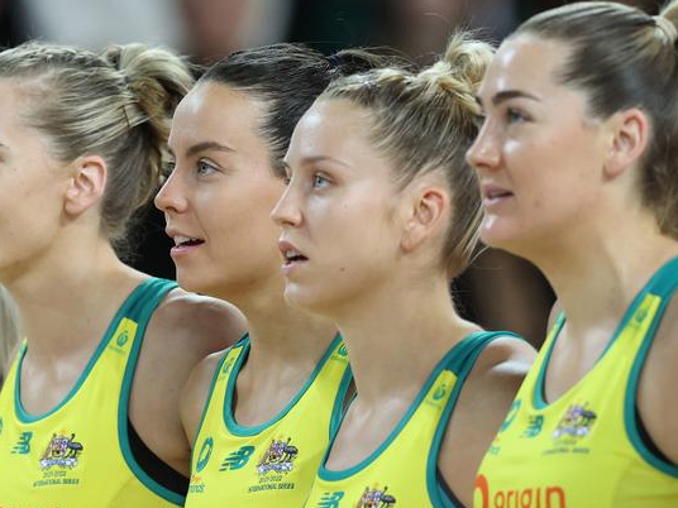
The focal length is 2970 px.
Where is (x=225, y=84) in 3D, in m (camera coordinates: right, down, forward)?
(-0.25, -0.38, 6.66)

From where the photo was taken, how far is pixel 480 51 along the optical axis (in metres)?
6.16

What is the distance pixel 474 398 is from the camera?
18.5 feet

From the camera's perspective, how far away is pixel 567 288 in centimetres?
522

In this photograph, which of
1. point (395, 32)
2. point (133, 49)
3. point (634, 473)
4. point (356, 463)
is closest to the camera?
point (634, 473)

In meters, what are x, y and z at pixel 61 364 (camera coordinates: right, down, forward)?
(-0.69, 0.27, 7.33)

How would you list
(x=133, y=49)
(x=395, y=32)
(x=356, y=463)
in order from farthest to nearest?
(x=395, y=32)
(x=133, y=49)
(x=356, y=463)

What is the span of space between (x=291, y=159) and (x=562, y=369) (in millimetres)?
1007

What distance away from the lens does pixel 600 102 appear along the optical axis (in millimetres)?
4973

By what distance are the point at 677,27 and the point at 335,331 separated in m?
1.61

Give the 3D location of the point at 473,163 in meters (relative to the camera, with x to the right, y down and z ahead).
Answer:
(0.24, -0.16, 5.20)

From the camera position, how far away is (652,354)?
15.7 feet

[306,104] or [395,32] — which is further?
[395,32]

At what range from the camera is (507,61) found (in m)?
5.20

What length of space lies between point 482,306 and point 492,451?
5397mm

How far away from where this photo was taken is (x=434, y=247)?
5.94 m

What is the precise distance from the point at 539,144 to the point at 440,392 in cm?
82

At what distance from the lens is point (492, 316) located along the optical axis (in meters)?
10.6

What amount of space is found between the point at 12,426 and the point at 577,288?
2.43m

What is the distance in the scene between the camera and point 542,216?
16.5ft

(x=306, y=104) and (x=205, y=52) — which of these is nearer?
(x=306, y=104)

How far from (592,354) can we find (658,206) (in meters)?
0.28

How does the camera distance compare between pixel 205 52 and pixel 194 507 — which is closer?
pixel 194 507
